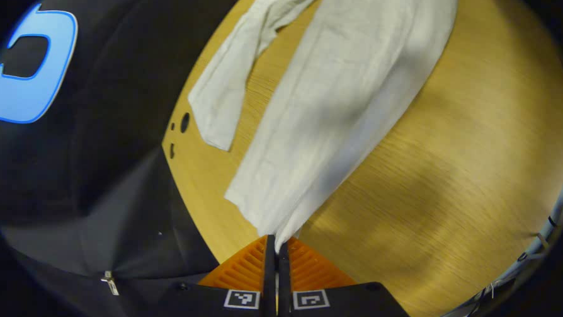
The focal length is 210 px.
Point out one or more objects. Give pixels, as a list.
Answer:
- white trousers (354,75)
- wooden tabletop (473,156)

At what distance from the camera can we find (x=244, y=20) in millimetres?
311

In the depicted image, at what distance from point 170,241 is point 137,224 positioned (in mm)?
119

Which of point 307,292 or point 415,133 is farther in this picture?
point 415,133

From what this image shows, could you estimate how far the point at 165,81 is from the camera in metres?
0.424

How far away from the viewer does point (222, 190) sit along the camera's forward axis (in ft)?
0.936

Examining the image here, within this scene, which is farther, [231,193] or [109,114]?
[109,114]

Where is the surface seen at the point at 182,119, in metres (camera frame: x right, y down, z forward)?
(-0.243, -0.106, 0.443)

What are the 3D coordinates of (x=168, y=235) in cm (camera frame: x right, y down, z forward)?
(-35.0, 27.8, 51.8)

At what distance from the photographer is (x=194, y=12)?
1.104ft

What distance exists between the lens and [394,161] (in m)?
0.142

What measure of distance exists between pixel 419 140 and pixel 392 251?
0.341 feet

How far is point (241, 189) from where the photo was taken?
0.248 metres

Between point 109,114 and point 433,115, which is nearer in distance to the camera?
point 433,115

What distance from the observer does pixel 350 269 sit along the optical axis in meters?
0.149

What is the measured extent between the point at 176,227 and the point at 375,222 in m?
0.605

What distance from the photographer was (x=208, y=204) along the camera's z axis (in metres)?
0.309

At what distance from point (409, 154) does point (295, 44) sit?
0.697 ft
